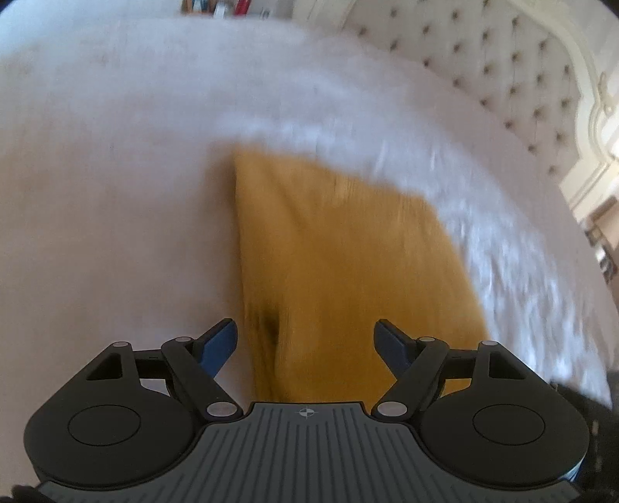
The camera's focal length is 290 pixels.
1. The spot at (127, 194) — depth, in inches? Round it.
It's roughly 7 inches from the lens.
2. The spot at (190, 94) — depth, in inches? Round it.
It's roughly 11 inches from the lens.
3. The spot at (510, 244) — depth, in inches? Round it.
It's roughly 16 inches from the lens.
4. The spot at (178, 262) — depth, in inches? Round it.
It's roughly 7 inches from the lens.
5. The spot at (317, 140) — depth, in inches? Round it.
It's roughly 12 inches from the lens.
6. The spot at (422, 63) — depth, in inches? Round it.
It's roughly 37 inches from the lens.
